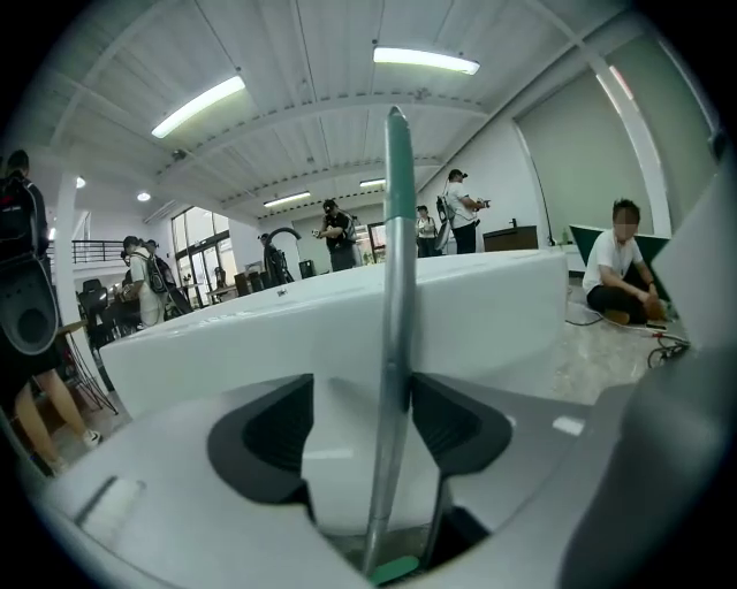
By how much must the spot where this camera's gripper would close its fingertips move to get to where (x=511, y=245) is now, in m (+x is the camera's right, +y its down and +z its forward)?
(2.151, -0.799, 1.998)

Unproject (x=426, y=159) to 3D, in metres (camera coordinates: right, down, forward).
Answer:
(1.411, -3.224, 3.383)

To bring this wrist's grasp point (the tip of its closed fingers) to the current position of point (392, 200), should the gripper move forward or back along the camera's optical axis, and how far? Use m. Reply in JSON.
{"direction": "back", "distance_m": 0.031}

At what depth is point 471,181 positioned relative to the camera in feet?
9.449

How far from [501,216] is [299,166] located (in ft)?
12.976

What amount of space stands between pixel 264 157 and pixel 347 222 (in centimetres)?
205.1

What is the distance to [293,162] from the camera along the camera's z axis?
107.65 inches

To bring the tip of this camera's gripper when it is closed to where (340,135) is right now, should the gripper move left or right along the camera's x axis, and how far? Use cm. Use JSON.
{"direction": "left", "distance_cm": 45.0}

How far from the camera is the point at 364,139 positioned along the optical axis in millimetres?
2518

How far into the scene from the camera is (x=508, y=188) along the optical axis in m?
2.161

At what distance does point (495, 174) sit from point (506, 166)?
0.869 feet

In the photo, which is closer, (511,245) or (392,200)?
(392,200)

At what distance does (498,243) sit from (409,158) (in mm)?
3142

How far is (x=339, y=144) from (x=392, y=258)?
367.3cm

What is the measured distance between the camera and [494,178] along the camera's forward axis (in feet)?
7.691

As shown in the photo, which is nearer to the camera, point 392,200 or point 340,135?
point 392,200

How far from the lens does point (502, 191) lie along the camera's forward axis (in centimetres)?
229.6

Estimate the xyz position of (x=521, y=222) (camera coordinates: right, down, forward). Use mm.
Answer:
(2511, -1192, 2170)

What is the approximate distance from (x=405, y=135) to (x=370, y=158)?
13.764 feet

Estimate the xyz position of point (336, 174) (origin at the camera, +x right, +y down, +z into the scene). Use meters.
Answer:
(-0.660, -2.681, 3.366)

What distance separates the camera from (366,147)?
9.068 ft

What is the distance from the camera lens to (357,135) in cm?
235.3

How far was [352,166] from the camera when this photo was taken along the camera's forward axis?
3341 millimetres
